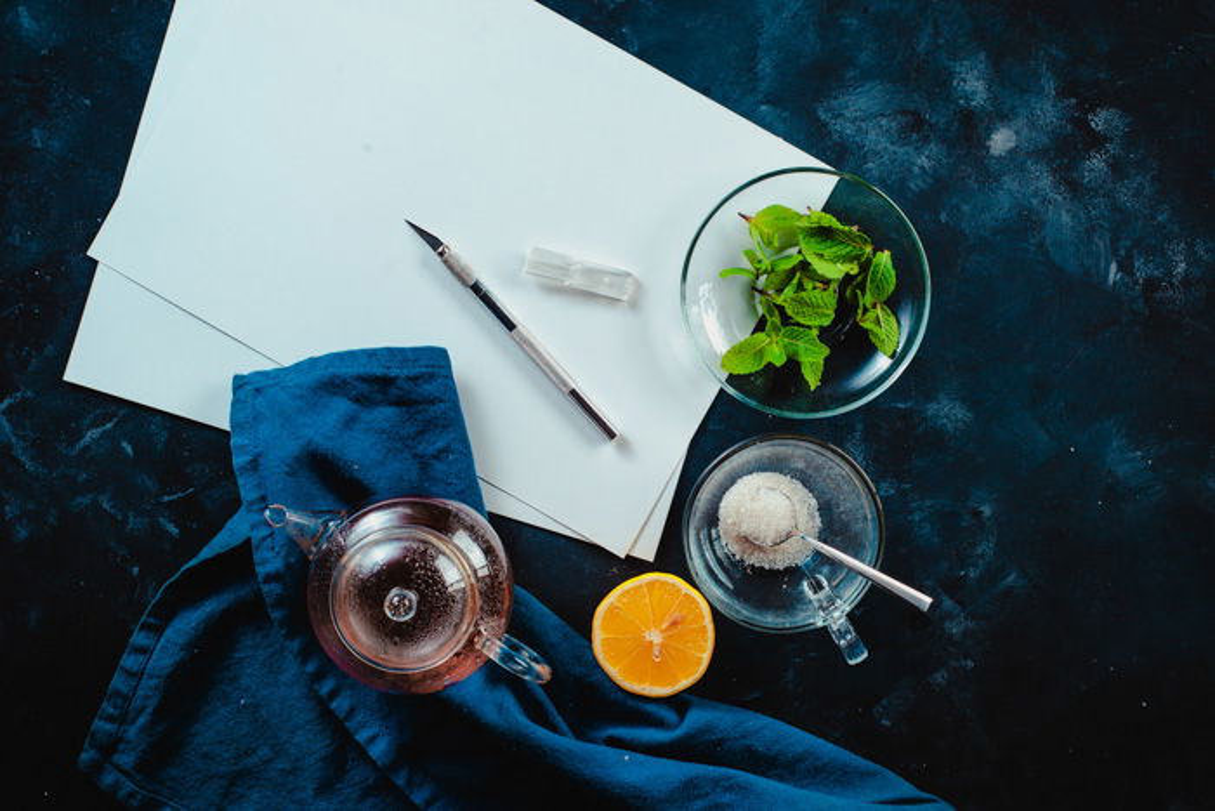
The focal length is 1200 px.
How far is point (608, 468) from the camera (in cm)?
64.0
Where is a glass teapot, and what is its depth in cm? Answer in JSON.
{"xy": [410, 593], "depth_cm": 55.1}
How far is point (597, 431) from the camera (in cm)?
63.6
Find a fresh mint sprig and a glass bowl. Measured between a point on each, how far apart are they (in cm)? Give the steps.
Fresh mint sprig: at (809, 289), depth ≈ 60.4 cm
Glass bowl: at (844, 339), depth ≈ 63.1 cm
Gap across the image ≈ 3.3 cm
Depth gap = 63.1 - 60.4 = 2.7 cm
Distance = √(gap across the image² + depth gap²) = √(3.3² + 2.7²) = 4.3 cm
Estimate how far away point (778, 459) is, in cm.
64.3
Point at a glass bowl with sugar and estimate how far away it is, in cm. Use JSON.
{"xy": [771, 527], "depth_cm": 62.1}
